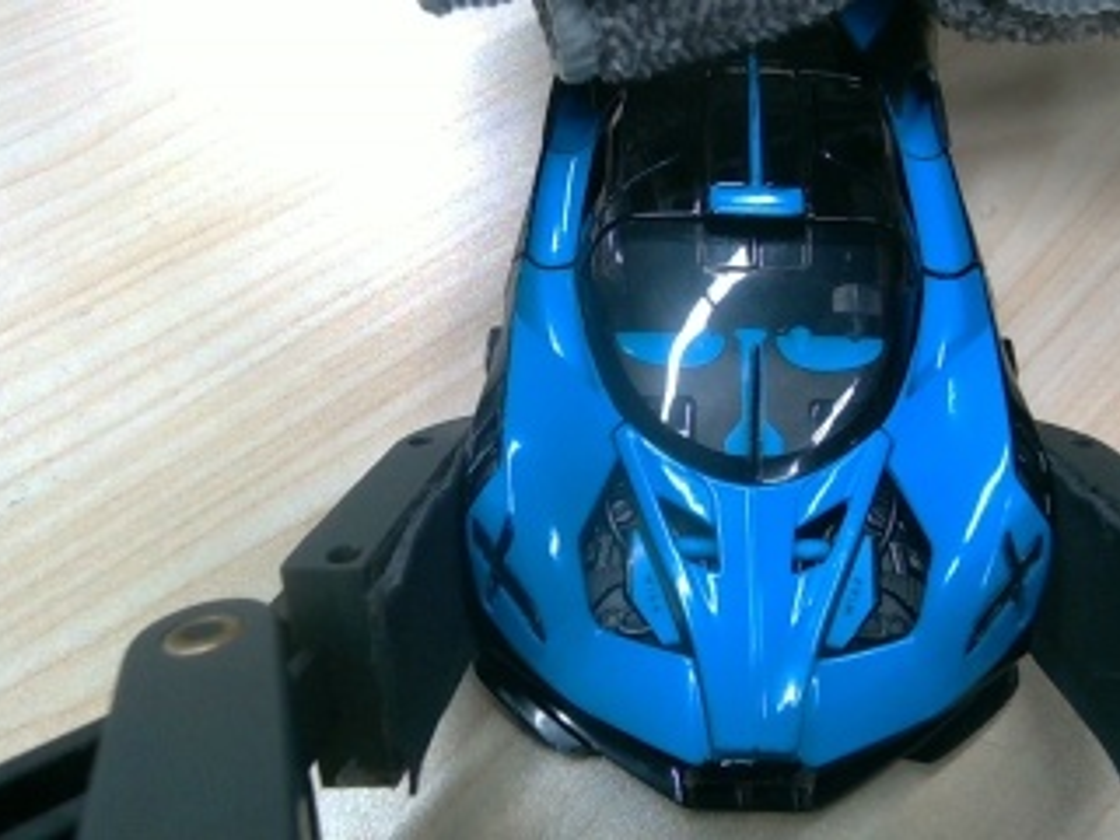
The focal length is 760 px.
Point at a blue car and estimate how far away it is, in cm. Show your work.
Position in the image: (761, 498)
Edge pixels: (466, 503), (1008, 361)
Span in pixels = sqrt((1008 - 466)^2 + (503 - 361)^2) = 560 px
Real span ≈ 6.0 cm
Depth = focal length * real span / span in pixels = 760 * 6.0 / 560 = 8.1 cm
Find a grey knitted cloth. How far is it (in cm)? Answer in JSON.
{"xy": [617, 40], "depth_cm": 8.8}
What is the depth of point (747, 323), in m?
0.083
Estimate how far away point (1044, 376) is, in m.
0.122
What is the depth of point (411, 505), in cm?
7.1
